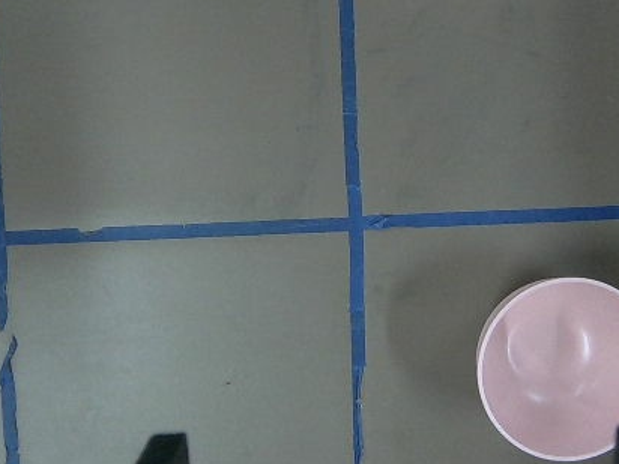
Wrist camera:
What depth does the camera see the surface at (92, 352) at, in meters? Around 0.496 meters.
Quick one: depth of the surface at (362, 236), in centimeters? Around 48.8 centimeters.
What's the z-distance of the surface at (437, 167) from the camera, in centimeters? Around 48.3 centimeters.
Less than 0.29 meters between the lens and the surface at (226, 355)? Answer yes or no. No.
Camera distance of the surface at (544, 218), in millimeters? Around 487 millimeters.
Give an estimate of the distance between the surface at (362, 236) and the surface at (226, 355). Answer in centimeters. Around 12.7 centimeters.
